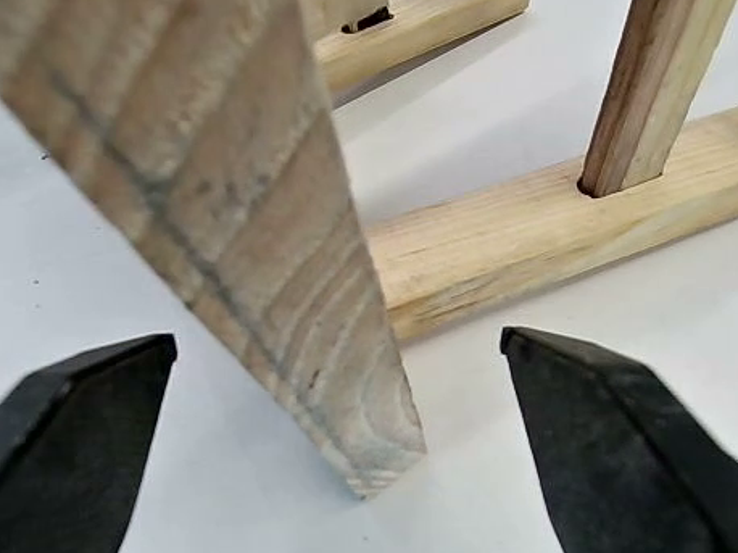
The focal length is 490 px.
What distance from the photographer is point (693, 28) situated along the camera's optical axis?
14.2 cm

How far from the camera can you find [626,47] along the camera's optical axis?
151mm

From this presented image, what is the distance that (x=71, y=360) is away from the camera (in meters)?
0.076

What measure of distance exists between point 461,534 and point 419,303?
2.66 inches

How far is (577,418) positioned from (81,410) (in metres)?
0.072

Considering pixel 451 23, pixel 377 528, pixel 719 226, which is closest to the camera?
pixel 377 528

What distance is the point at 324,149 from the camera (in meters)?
0.066

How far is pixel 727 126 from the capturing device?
0.196 metres

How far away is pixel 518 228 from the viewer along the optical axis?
0.564 feet

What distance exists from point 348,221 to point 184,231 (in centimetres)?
2.4

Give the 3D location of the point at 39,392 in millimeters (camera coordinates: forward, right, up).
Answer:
(65, -45, -16)

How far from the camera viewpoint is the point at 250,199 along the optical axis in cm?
6.4

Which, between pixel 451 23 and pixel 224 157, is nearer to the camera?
pixel 224 157

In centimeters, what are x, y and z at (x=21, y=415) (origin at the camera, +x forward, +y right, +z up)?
(6.1, -4.4, -1.8)

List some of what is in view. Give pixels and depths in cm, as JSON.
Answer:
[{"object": "crossbar", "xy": [684, 8], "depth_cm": 13.8}, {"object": "leg", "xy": [603, 208], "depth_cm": 17.4}]

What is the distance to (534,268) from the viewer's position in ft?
0.548

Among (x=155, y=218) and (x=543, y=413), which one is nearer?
(x=155, y=218)

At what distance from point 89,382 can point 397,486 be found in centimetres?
9.9
